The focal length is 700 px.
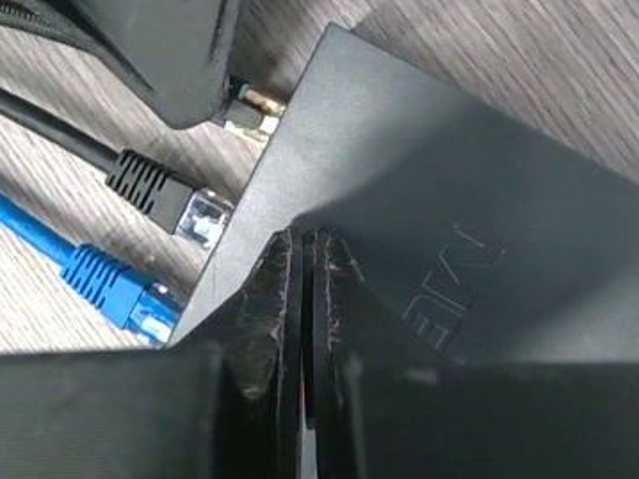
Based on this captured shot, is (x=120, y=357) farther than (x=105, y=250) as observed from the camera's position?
No

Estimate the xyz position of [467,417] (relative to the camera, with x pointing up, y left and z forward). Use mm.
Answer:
(-8, -7, 33)

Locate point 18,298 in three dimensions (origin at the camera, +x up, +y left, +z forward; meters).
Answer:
(-0.016, 0.084, 0.198)

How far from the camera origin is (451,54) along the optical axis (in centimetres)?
16.3

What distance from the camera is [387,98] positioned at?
0.469ft

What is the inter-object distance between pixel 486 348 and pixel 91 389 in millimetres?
125

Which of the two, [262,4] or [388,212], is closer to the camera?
[388,212]

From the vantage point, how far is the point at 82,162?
0.186 metres

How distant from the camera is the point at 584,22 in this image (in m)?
0.156

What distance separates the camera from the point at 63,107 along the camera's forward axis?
0.604ft

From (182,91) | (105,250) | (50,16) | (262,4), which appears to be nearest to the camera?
(50,16)

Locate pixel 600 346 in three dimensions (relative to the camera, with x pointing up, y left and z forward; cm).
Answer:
(-2.2, -5.8, 14.5)

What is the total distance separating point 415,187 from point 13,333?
0.125 meters

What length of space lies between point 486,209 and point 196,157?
0.253 ft

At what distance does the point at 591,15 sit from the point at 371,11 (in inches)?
2.02

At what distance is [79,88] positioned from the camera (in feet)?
0.598

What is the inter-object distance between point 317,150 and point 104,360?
0.114 metres

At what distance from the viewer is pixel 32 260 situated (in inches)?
7.66

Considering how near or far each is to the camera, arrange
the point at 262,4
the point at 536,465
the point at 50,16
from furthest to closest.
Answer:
the point at 262,4 > the point at 50,16 > the point at 536,465

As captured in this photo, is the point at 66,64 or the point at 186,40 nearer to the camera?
the point at 186,40

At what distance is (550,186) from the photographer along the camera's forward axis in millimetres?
141

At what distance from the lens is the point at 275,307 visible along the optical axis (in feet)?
0.334

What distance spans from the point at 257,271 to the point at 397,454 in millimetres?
87
